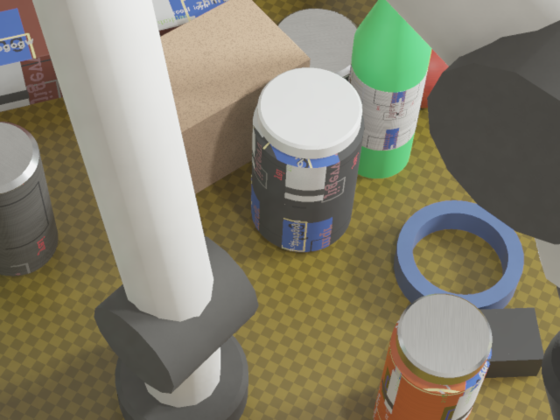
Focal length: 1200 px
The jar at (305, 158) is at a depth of 87 cm.
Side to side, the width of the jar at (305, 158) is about 8 cm.
